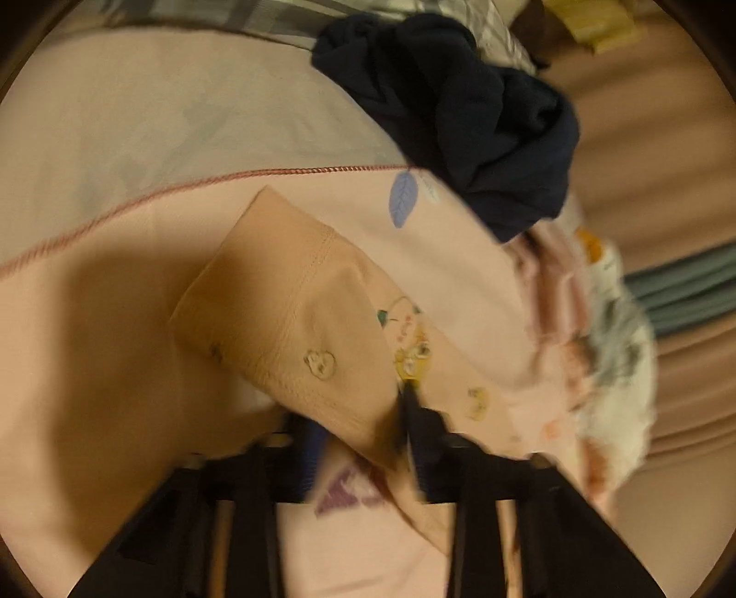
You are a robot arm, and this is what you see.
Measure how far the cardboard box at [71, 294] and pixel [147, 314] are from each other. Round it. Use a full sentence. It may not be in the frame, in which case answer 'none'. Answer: none
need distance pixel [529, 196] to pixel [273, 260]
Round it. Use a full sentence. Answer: From pixel [529, 196] to pixel [273, 260] it is 21 cm.
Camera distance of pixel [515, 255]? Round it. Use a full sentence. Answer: From the viewpoint of this photo, pixel [515, 255] is 28 cm away.
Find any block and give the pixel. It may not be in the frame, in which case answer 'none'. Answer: none
